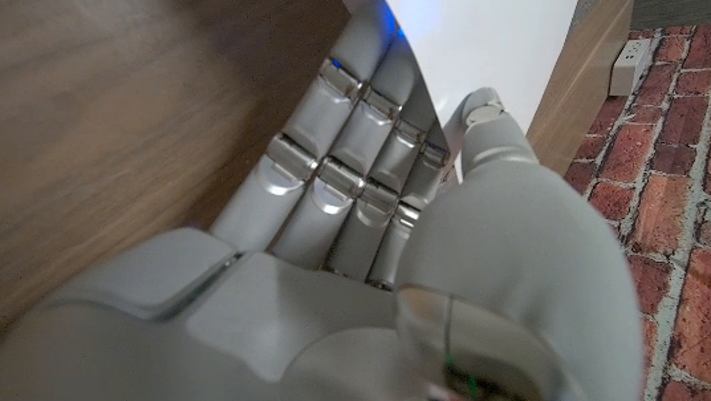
Measured from the camera, the farther of point (689, 247) and point (162, 109) is point (689, 247).
The real-world distance between point (162, 109) and point (295, 61) is approximately three inches.
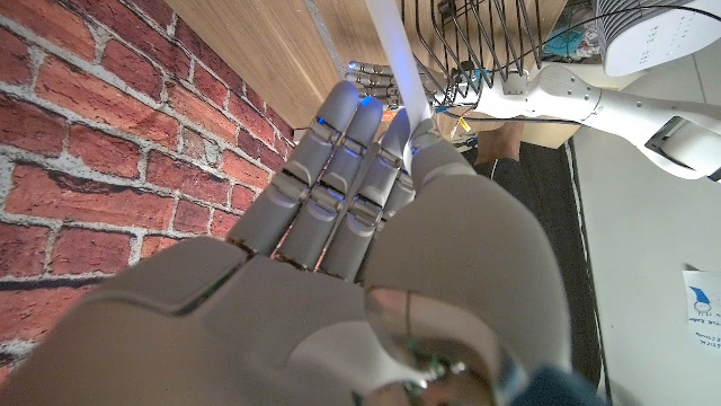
Measured from the camera, the farther of point (123, 18) and point (243, 204) is point (243, 204).
The real-world distance between point (123, 18) and point (243, 204) is approximately fifteen inches.
